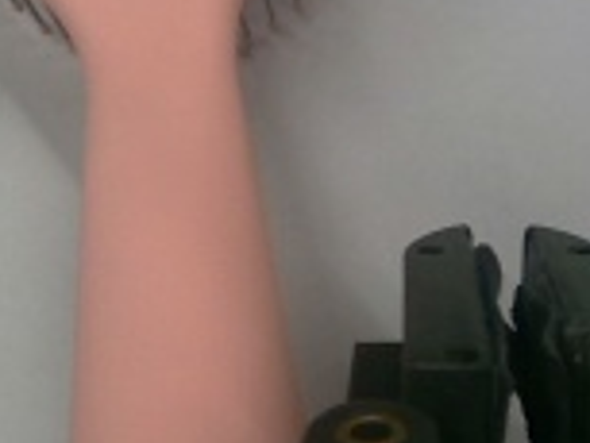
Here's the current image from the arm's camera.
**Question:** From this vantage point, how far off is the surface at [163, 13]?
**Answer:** About 11.2 cm.

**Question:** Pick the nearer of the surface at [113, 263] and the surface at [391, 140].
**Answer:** I'd say the surface at [113, 263].

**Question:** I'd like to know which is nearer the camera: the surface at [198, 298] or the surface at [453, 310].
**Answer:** The surface at [453, 310] is closer to the camera.

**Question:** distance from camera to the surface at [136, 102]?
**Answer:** Roughly 10.7 cm.

